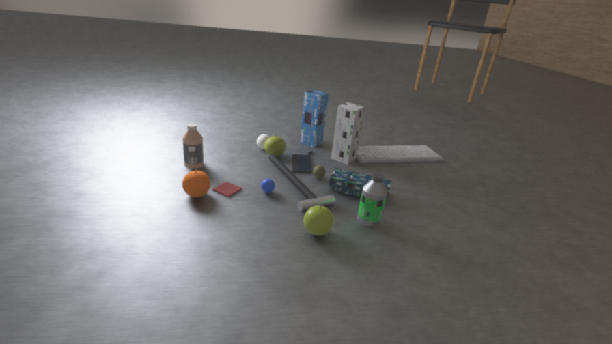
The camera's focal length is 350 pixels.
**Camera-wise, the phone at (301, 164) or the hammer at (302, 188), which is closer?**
hammer

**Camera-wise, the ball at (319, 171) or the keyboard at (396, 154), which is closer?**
ball

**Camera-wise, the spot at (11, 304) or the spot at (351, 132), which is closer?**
spot at (11, 304)

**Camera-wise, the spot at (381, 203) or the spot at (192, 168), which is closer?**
spot at (381, 203)

